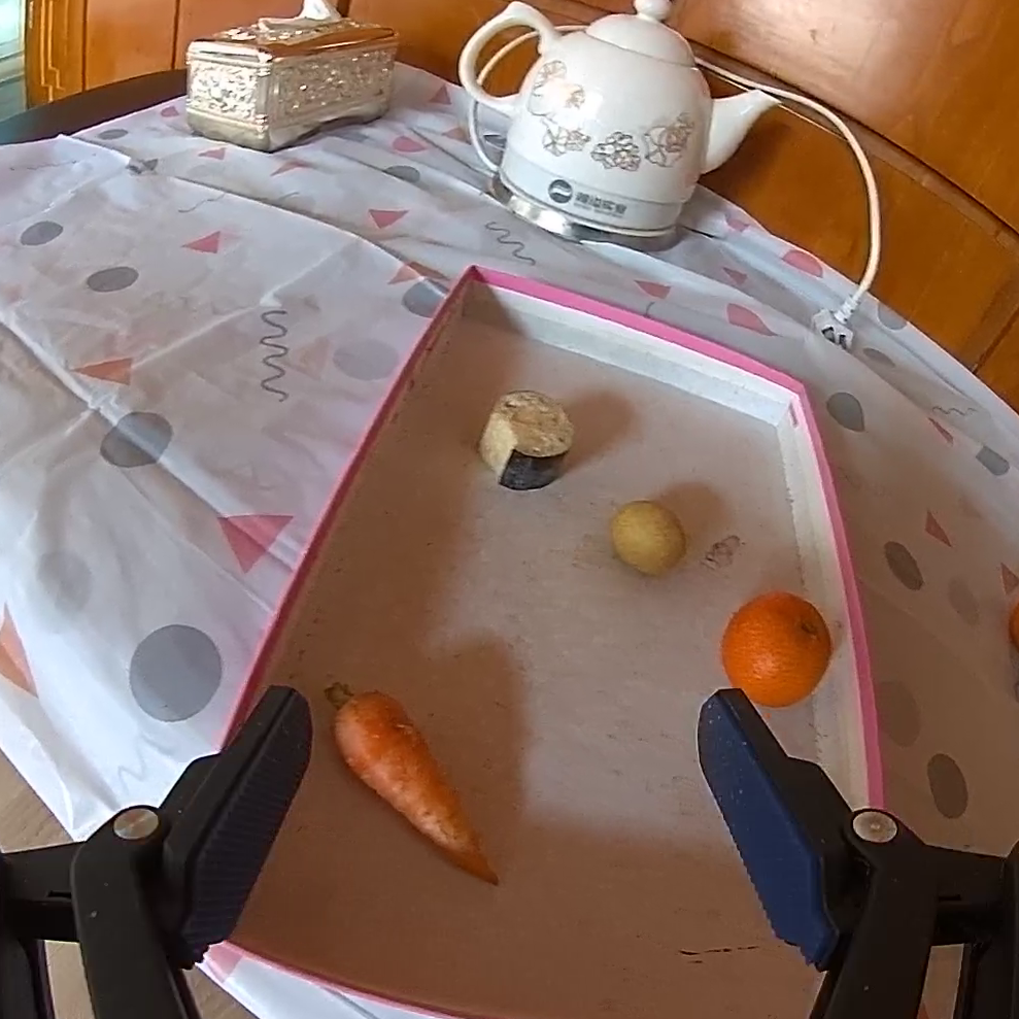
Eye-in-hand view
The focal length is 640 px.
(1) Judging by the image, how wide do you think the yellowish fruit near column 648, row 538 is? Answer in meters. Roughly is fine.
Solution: 0.03 meters wide.
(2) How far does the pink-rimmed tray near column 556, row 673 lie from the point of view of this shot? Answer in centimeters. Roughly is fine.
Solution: Roughly 20 centimeters.
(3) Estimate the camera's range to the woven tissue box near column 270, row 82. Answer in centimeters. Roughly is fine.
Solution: The camera is 38 centimeters from the woven tissue box near column 270, row 82.
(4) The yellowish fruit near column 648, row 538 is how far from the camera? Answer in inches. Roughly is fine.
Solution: Maybe 9 inches.
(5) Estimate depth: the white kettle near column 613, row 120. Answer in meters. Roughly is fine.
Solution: Somewhere near 0.35 meters.
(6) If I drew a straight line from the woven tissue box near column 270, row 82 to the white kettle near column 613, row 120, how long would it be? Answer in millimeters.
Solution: Just about 266 millimeters.
